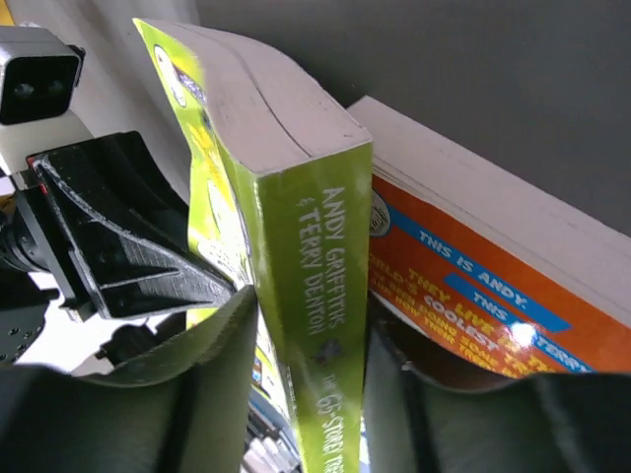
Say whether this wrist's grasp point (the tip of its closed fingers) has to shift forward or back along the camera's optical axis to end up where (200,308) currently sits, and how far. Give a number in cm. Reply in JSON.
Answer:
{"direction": "forward", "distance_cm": 7.4}

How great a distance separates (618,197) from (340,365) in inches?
3.44

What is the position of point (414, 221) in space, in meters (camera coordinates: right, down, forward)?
(0.026, -0.005, 0.102)

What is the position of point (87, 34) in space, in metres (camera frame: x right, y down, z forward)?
(-0.147, -0.132, 0.246)

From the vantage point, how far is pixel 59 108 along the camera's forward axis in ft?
0.722

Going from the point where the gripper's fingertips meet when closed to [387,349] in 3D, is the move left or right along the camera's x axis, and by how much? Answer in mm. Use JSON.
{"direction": "right", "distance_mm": 20}

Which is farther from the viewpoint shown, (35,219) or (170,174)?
(170,174)

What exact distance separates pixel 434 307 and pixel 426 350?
3.6 cm

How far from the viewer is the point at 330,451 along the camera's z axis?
0.159m

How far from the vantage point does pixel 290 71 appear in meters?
0.105

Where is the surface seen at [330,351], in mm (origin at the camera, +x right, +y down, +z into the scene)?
(5, 34, 119)

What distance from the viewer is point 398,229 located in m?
0.109

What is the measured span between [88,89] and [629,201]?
36.9 centimetres

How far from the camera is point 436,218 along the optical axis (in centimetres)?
9.6

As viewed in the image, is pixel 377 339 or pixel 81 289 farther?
pixel 81 289

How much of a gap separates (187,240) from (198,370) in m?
0.155

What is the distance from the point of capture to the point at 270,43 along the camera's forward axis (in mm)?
131

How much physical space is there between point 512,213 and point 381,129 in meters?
0.041

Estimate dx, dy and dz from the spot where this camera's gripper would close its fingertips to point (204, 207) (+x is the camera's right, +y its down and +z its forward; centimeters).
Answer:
(-4.9, -3.6, 3.6)

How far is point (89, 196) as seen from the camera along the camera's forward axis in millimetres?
204

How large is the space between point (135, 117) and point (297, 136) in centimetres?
24.0

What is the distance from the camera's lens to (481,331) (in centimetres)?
11.0

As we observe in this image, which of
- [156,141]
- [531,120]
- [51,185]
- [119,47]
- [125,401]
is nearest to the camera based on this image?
[125,401]

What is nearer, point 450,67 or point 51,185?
point 450,67

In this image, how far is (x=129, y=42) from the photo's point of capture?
20.9 centimetres

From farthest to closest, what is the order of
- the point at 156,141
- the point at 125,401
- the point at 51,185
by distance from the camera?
the point at 156,141
the point at 51,185
the point at 125,401

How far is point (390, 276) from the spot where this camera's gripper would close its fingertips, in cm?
3.7
